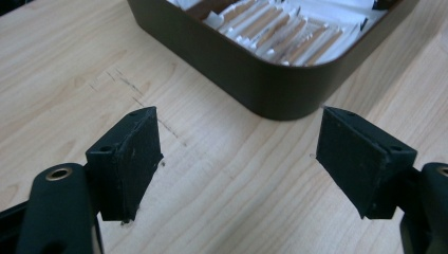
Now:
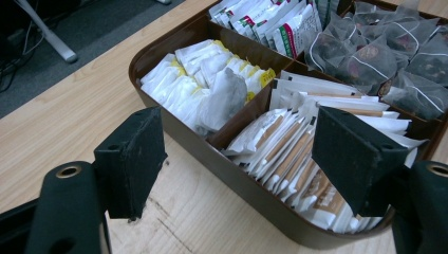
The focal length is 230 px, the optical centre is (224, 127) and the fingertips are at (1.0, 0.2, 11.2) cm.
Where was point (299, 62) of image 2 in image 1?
out of view
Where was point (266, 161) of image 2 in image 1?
[232, 29]
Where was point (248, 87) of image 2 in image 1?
out of view
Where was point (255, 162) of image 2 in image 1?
[224, 29]
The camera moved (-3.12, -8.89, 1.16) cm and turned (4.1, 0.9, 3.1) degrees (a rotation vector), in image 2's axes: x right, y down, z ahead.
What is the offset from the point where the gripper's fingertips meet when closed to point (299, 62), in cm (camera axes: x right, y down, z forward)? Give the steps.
Match in image 1: out of view, so can't triangulate
Depth by eye ≈ 22.0 cm
Right of the camera = (x − centre x) × depth / focal length = (299 − 224) × 22.0 / 230 = 7.2 cm
Down from the camera = (y − centre y) × depth / focal length = (62 − 127) × 22.0 / 230 = -6.2 cm
Offset = (right, down, depth) − fingertips = (7.2, -6.2, 22.0) − (1.0, 0.2, 11.2) = (6.2, -6.4, 10.8) cm
Would closing now pinch that exact spot? no
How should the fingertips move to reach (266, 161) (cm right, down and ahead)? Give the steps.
Match in image 1: (232, 29)
Lens distortion: small
Without the rotation = (232, 29) rotated by (-4.1, -0.9, -3.1) degrees = (223, 48)
Shift in y = 48 − 161 = -113 px
Pixels from centre = 48 − 127 = -79 px
Depth = (focal length × move down − pixels from centre × move ahead) / shift = (230 × (-8.89) − (-79) × 1.16) / (-113) = (-2044.7 − (-91.64)) / (-113) = -1953.06 / (-113) = 17.3 cm
Right of the camera = (x − centre x) × depth / focal length = (266 − 224) × 17.3 / 230 = 3.2 cm
Down from the camera = (y − centre y) × depth / focal length = (161 − 127) × 17.3 / 230 = 2.6 cm
Offset = (right, down, depth) − fingertips = (3.2, 2.6, 17.3) − (1.0, 0.2, 11.2) = (2.2, 2.4, 6.1) cm
Would closing now pinch that exact spot? no
